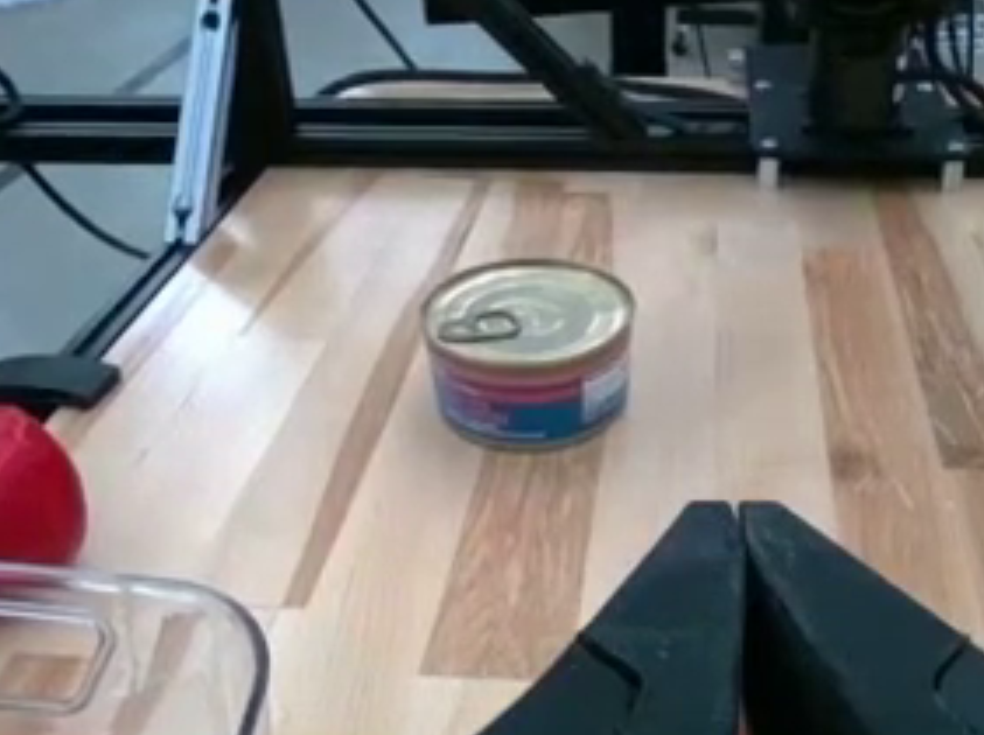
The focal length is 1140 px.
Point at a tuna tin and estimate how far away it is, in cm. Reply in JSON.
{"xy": [530, 316], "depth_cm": 45.6}
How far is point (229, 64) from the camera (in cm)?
64.1
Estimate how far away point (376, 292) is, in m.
0.56
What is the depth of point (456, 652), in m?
0.36
